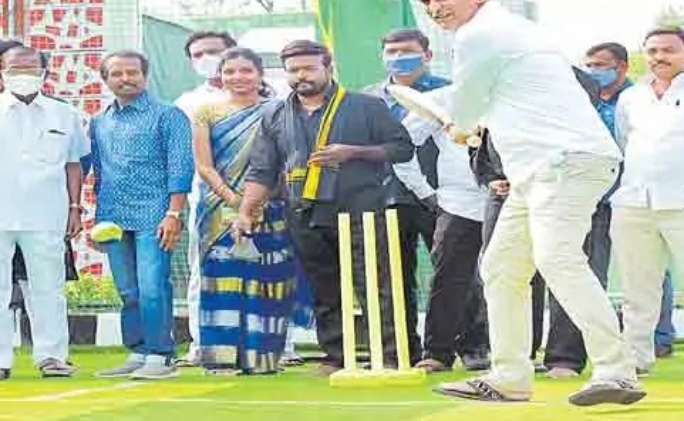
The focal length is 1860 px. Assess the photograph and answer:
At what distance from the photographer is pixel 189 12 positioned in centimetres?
1599

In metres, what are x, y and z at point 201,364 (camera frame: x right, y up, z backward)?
(-0.83, -0.91, -11.06)

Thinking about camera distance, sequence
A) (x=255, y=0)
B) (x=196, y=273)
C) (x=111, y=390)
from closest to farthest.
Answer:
(x=111, y=390)
(x=196, y=273)
(x=255, y=0)

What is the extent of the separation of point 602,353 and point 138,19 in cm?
756

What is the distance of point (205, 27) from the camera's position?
15.6 meters

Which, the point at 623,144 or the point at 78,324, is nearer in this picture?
the point at 623,144

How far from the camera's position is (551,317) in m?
10.1

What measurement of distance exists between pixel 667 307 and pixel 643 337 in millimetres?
2182

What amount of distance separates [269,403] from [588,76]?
8.54ft

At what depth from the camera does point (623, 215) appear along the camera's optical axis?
33.0ft

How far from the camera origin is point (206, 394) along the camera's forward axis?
363 inches

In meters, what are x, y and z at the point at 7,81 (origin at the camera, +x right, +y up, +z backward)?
(-1.94, 0.75, -10.88)

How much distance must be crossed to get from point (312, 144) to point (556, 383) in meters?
2.05

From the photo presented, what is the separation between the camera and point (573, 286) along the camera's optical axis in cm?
765

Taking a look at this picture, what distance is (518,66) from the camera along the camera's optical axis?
786cm

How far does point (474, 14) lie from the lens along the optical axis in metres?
8.14

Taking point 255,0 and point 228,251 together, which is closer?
point 228,251

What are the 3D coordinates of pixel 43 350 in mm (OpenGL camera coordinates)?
(-1741, -817, -10901)

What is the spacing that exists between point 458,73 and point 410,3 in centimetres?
752

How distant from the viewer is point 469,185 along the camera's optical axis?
10.6 m

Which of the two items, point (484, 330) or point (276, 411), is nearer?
point (276, 411)

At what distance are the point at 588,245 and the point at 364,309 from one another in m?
1.33

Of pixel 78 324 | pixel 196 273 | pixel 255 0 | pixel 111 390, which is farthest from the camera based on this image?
pixel 255 0
